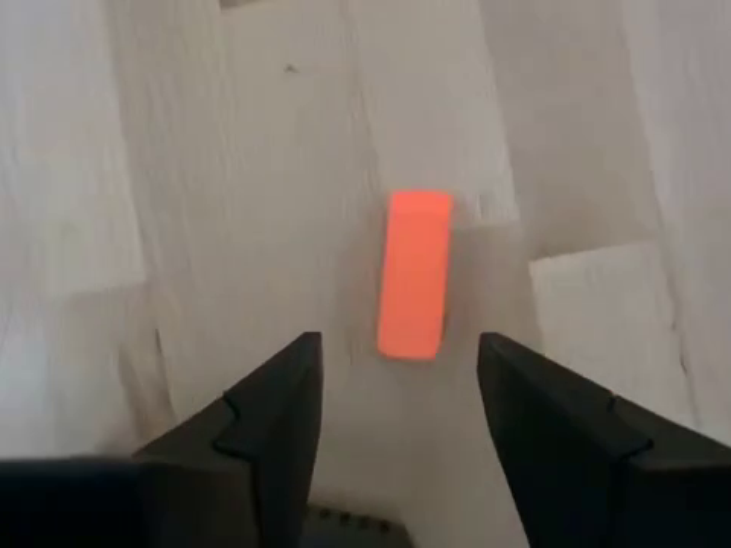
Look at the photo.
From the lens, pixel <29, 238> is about 0.20 metres away.
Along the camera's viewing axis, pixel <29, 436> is 0.20 metres out.
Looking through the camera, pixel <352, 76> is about 0.18 metres away.
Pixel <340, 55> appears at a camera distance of 0.18 metres.
